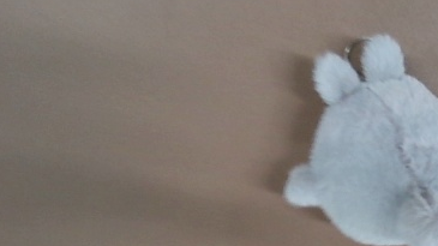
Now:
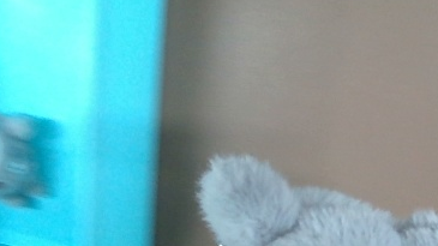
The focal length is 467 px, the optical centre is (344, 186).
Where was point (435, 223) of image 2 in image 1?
moved
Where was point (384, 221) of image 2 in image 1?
moved
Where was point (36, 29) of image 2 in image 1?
out of view
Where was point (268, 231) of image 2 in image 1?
moved
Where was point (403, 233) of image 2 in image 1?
moved
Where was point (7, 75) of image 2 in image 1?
out of view
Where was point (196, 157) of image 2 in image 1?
out of view
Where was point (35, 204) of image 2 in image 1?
out of view
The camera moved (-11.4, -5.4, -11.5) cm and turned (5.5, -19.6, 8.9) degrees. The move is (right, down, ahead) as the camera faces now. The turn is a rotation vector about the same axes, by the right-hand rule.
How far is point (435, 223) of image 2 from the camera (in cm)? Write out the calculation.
Match in image 1: it moved, so can't triangulate
Estimated depth ≈ 17.1 cm
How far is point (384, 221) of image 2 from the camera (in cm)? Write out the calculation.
Match in image 1: it moved, so can't triangulate
Estimated depth ≈ 15.1 cm
